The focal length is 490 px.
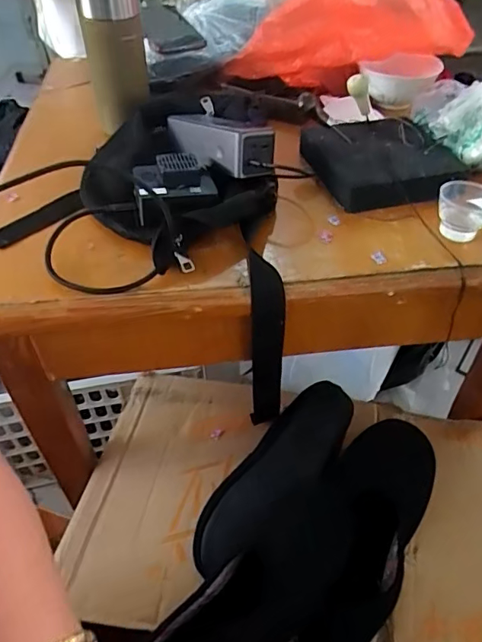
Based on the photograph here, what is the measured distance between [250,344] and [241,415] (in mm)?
195

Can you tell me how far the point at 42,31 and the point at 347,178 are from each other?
658 millimetres

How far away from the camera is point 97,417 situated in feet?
2.70

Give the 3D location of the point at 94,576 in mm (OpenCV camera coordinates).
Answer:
(-155, 270, 545)

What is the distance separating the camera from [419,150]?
1.803 ft

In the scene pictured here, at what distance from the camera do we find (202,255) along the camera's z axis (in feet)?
1.53

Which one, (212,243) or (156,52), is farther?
(156,52)

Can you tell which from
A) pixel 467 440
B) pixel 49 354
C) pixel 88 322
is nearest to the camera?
pixel 88 322

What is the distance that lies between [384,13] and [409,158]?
23.0 centimetres

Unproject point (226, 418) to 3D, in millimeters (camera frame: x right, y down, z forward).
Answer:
(-18, 130, 666)

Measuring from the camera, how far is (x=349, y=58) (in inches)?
26.60

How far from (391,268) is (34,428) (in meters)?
0.42

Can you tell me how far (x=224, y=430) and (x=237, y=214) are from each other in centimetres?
30.5

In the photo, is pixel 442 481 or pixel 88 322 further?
pixel 442 481

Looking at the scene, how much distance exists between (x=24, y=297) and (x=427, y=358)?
83.1 cm

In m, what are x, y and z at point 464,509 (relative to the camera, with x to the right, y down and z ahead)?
(0.253, 0.212, 0.548)

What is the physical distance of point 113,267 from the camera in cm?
45.5

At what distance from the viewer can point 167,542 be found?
566mm

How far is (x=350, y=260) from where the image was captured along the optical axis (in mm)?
468

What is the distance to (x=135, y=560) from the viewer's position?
55.6 centimetres

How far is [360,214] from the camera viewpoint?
20.37 inches

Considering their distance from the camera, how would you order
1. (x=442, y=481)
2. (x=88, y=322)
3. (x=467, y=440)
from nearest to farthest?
1. (x=88, y=322)
2. (x=442, y=481)
3. (x=467, y=440)

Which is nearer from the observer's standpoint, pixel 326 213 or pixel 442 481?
pixel 326 213
